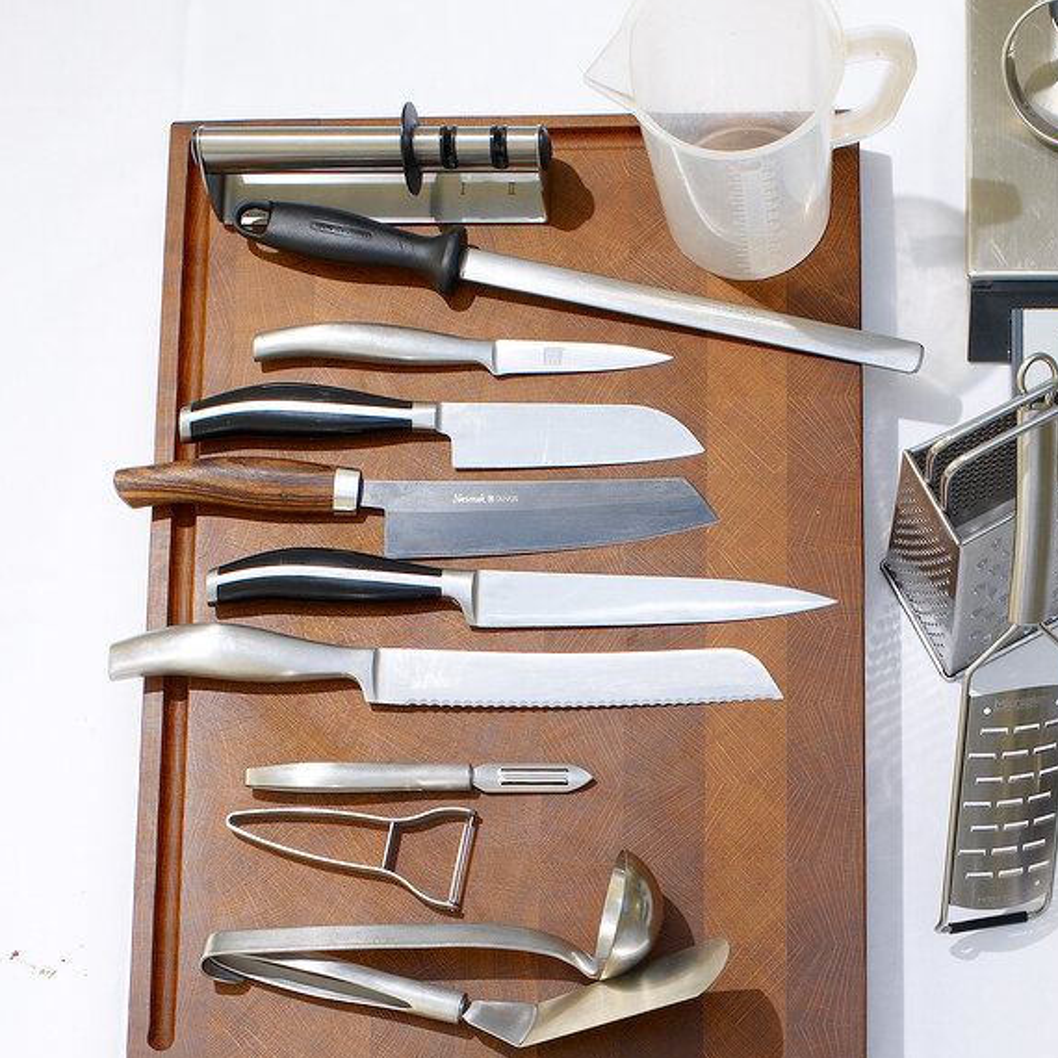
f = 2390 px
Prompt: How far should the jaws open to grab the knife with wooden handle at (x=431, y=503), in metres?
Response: Probably around 0.04 m.

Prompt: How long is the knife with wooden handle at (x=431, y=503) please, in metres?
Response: 0.31 m, roughly.

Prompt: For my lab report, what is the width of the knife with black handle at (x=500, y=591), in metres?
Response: I'd put it at 0.03 m.

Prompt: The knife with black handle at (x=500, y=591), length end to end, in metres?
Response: 0.32 m.

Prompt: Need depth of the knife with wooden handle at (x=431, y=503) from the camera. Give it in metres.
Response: It's 1.25 m away.

